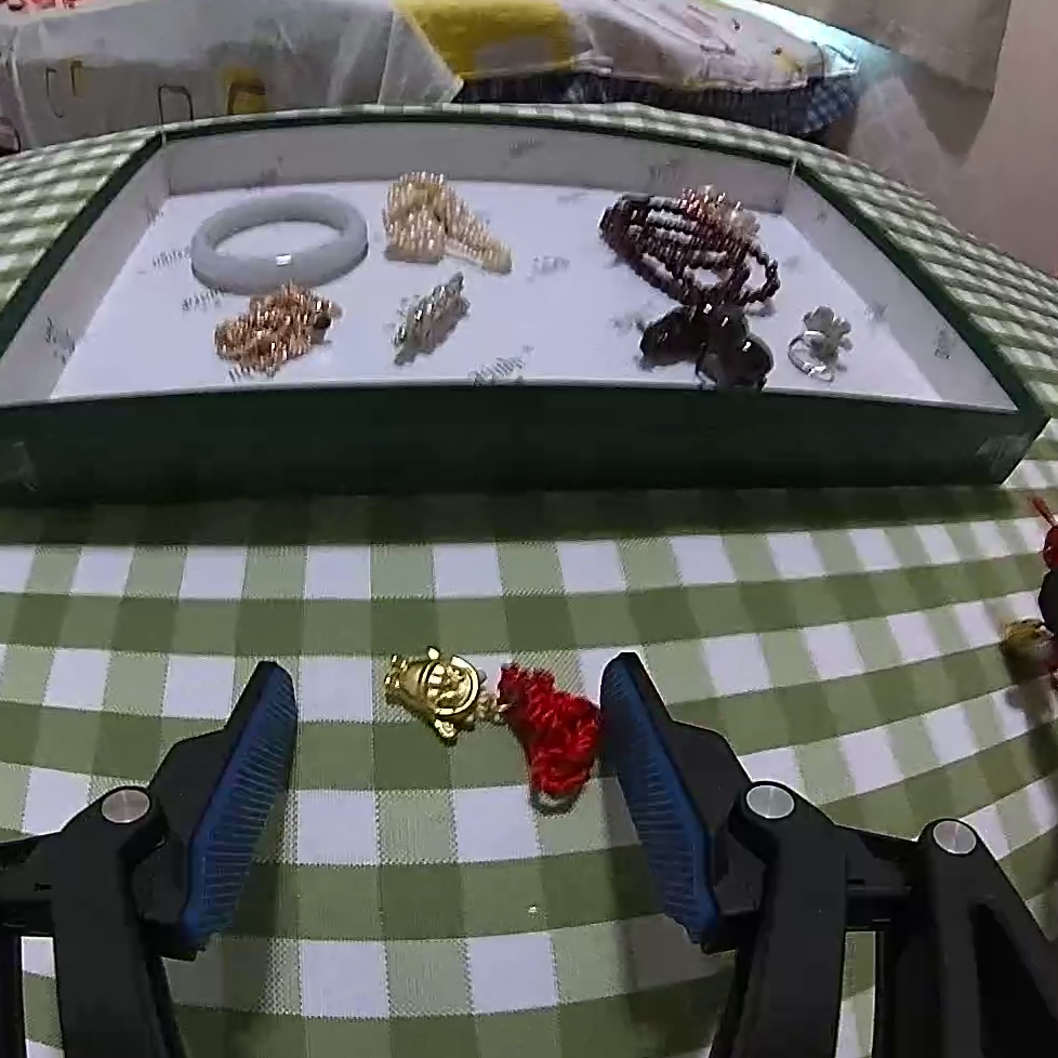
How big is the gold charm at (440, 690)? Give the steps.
Real size ≈ 2.1 cm
Edge pixels: (395, 658), (483, 720)
Size in pixels = √((483 - 395)² + (720 - 658)²) = 108 px
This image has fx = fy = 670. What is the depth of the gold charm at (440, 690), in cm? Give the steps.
Depth = focal length × real size / size in pixels = 670 × 2.1 / 108 = 13.0 cm
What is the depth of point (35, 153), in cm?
43.3
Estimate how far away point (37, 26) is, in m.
0.934
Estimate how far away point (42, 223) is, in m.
0.274
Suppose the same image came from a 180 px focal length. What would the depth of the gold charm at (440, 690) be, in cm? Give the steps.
Depth = focal length × real size / size in pixels = 180 × 2.1 / 108 = 3.5 cm
